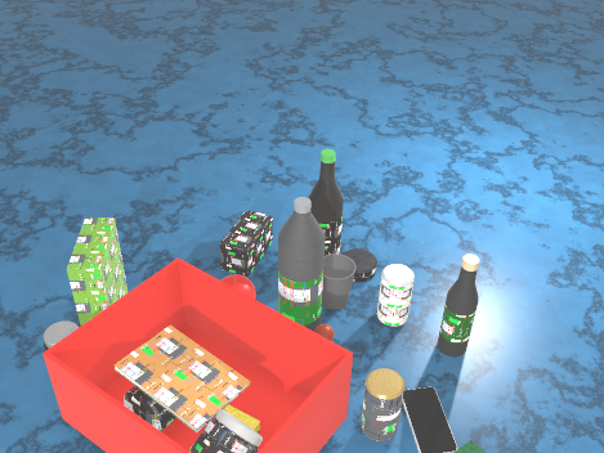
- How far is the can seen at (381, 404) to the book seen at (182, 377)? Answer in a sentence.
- It comes to 0.3 m.
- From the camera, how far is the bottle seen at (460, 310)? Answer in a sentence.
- I'd say 1.2 m.
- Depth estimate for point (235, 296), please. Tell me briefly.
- Around 1.2 m.
